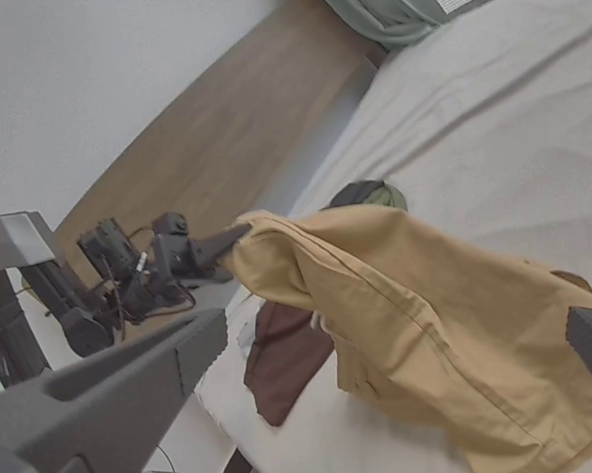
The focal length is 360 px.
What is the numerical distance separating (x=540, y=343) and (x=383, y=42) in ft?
4.349

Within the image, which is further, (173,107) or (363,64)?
(363,64)

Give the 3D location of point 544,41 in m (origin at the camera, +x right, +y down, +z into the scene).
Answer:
(0.538, -0.410, 0.593)

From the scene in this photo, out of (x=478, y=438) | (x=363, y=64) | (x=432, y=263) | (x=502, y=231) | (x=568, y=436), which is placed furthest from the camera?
(x=363, y=64)

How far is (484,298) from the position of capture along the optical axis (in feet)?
1.136

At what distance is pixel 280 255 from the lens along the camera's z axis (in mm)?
394

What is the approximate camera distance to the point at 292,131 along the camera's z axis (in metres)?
1.234

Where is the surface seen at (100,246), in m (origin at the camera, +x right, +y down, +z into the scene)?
(-0.236, 0.021, 0.442)

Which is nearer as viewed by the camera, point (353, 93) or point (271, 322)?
point (271, 322)

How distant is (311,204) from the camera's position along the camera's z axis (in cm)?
106.4

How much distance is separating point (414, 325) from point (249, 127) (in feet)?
3.110

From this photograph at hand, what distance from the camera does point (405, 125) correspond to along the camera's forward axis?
0.890 meters

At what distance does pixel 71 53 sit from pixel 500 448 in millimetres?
1306

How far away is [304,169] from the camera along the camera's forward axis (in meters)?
1.273

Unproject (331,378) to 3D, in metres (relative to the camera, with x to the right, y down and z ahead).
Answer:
(0.049, 0.229, 0.597)

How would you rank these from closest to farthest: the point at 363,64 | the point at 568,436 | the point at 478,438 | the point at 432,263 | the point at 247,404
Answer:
the point at 568,436 < the point at 478,438 < the point at 432,263 < the point at 247,404 < the point at 363,64

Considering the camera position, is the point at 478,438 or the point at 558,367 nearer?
the point at 558,367

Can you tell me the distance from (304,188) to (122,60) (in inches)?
28.18

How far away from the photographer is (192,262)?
41.3 centimetres

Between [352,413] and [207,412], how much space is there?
0.478m

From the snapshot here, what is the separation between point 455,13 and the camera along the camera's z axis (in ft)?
3.743

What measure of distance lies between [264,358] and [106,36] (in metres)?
1.013

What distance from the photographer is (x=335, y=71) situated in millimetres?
1312
